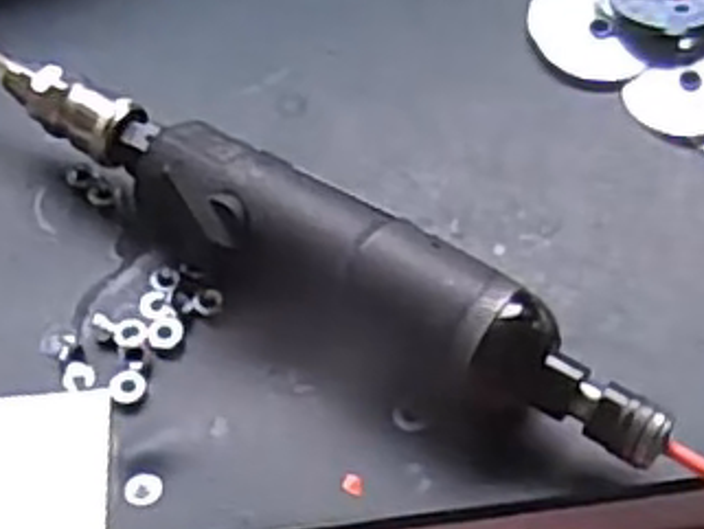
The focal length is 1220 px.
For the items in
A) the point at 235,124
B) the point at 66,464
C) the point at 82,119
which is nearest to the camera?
the point at 66,464

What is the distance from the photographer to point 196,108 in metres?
0.44

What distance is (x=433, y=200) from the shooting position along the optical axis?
419 mm

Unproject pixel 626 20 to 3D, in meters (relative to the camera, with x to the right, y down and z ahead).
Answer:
(0.102, -0.091, 0.452)

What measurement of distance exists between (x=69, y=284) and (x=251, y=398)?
0.242 ft

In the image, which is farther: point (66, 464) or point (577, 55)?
point (577, 55)

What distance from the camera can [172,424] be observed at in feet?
1.21

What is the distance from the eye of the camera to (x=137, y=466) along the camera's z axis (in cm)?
35.9

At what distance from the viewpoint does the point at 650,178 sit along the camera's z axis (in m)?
0.42

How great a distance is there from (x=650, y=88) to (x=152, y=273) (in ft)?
0.63

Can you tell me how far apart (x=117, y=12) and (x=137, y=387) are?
0.554 ft

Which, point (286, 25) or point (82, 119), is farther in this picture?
point (286, 25)

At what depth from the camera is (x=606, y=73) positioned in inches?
17.68

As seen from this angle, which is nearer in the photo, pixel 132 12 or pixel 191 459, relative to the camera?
pixel 191 459

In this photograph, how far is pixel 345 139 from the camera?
43.5 cm

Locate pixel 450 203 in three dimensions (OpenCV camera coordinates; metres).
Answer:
(0.034, -0.021, 0.419)

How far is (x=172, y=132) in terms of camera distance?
0.39 m

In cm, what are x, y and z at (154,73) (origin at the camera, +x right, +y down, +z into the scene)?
(-7.2, -7.0, 45.1)

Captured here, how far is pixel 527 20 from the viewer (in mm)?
463

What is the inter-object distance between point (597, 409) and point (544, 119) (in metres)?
0.14

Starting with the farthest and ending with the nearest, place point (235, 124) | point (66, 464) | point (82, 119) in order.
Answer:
point (235, 124)
point (82, 119)
point (66, 464)

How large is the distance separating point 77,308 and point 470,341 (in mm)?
131
